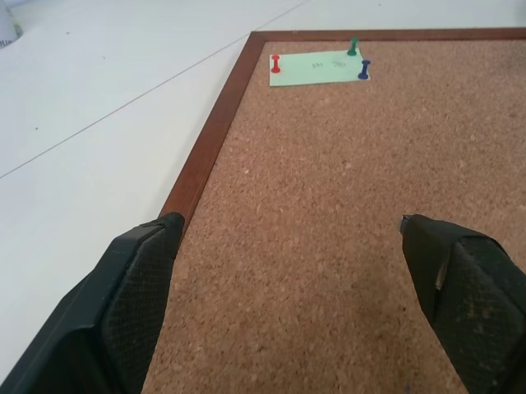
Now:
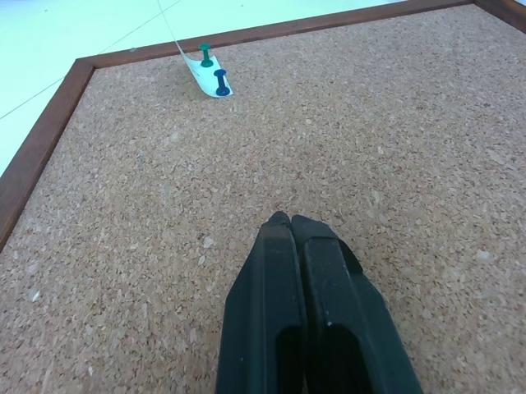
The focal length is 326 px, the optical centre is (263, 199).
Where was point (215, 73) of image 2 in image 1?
[362, 62]
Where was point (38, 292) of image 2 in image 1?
[247, 170]
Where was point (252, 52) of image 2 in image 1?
[388, 50]
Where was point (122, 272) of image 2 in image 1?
[296, 170]
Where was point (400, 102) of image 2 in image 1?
[498, 108]
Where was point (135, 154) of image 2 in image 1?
[299, 107]
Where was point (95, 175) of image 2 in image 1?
[274, 114]
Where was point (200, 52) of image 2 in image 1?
[347, 43]
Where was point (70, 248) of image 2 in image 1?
[263, 152]
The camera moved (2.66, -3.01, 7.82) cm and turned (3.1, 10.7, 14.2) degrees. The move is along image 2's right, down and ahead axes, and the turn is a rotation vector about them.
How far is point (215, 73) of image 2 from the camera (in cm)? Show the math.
Match in image 1: (362, 62)
Lens distortion: small
With the camera's turn undone = (362, 62) rotated by (-3.1, -10.7, -14.2) degrees = (265, 74)
Disparity in x = 265 - 215 = 50 px
Pixels from centre = 265 - 263 = 2 px
Depth = (focal length * move right - pixels from centre * move ahead) / disparity = (326 * 2.66 - 2 * 7.82) / 50 = (867.16 - 15.64) / 50 = 851.52 / 50 = 17.0 cm
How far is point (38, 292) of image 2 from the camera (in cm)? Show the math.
Match in image 1: (247, 170)
Lens distortion: small
With the camera's turn undone = (247, 170) rotated by (-3.1, -10.7, -14.2) degrees = (181, 200)
Disparity in x = 181 - 38 = 143 px
Pixels from centre = 181 - 263 = -82 px
Depth = (focal length * move right - pixels from centre * move ahead) / disparity = (326 * 2.66 - (-82) * 7.82) / 143 = (867.16 - (-641.24)) / 143 = 1508.4 / 143 = 10.5 cm
